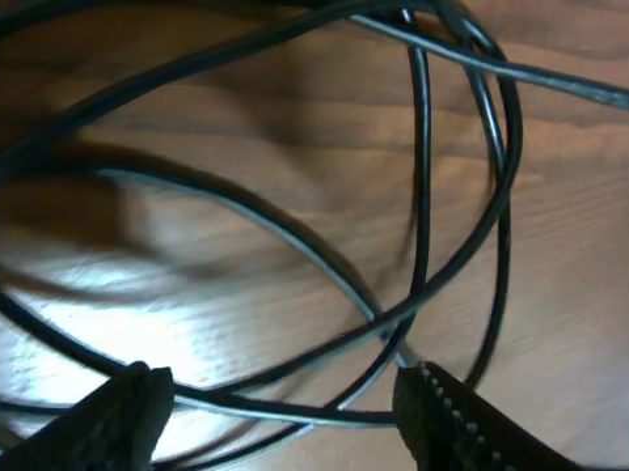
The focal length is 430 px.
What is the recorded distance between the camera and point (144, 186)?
0.355 ft

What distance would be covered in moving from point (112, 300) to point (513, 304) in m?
0.174

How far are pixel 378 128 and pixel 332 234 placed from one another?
0.037 meters

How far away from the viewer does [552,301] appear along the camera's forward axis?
0.720 ft

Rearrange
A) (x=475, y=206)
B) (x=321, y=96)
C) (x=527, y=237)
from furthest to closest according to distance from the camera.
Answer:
1. (x=527, y=237)
2. (x=475, y=206)
3. (x=321, y=96)

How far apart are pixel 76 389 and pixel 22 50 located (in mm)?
91

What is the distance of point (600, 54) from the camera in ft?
0.561

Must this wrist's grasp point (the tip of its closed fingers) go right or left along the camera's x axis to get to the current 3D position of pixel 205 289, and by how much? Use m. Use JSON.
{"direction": "left", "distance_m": 0.026}

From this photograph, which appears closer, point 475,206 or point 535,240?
point 475,206

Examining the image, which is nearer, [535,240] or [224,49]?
[224,49]

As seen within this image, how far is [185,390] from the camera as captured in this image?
0.444 feet

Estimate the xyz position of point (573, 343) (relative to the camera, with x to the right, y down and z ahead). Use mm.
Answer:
(143, 60, 245)

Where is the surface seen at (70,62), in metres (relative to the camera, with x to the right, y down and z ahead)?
(-0.055, -0.039, 0.091)

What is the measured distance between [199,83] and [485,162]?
10.9cm

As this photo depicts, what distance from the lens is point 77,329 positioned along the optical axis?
0.369 feet

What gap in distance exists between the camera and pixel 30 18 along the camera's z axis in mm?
85

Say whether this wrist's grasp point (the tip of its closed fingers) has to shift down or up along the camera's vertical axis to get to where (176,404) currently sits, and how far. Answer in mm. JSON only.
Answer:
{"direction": "down", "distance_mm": 22}

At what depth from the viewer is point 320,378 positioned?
0.163 meters

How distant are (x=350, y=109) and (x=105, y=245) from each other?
0.080 meters

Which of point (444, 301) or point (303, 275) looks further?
point (444, 301)

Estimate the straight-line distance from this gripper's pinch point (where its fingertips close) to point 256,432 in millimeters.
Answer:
76

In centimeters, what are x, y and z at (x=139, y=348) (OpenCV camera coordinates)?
(-5.2, 3.4, 12.3)

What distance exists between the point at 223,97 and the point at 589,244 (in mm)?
194

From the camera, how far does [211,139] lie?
0.368ft

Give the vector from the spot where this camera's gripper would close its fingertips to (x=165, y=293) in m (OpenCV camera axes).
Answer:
(-0.036, -0.017, 0.026)

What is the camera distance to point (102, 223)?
10.6 centimetres

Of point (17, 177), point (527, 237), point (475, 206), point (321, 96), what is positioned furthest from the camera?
point (527, 237)
